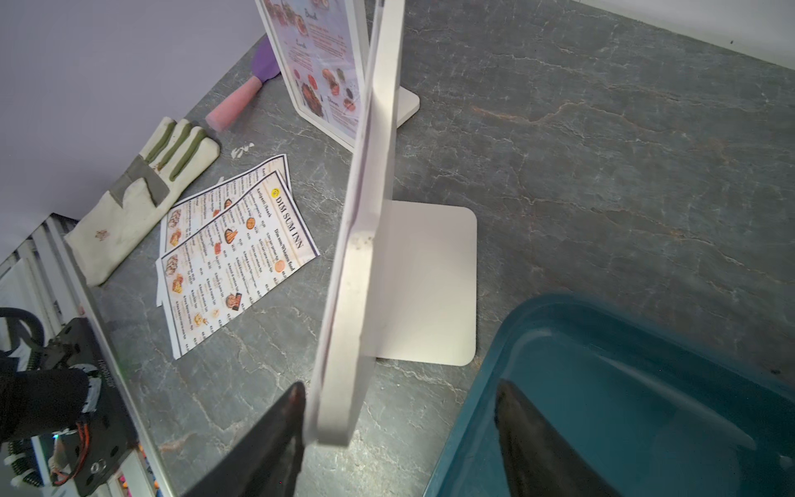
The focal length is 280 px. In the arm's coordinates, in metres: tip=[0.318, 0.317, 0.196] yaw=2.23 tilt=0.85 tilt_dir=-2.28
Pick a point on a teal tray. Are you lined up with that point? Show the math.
Teal tray: at (680, 423)
Going straight down, the gripper lands at: (443, 372)
Offset right in the image ≈ 0.176 m
Offset up in the image ≈ -0.029 m
Image right, in the arm's axes = (cos(yaw), sin(yaw)) = (cos(2.23), sin(2.23)) = (-0.612, 0.790)
Image up, in the arm's axes = (-sin(yaw), cos(yaw)) = (-0.790, -0.612)
Move = offset right × image right + offset up × image up = 0.176 × (-0.612, 0.790) + (-0.029) × (-0.790, -0.612) = (-0.085, 0.157) m
New position = tip + move = (0.318, 0.317) + (-0.085, 0.157) = (0.233, 0.474) m
Distance to move = √((-0.085)² + 0.157²) = 0.179 m
Lined up (within 0.02 m)? 0.179 ≥ 0.02, so no
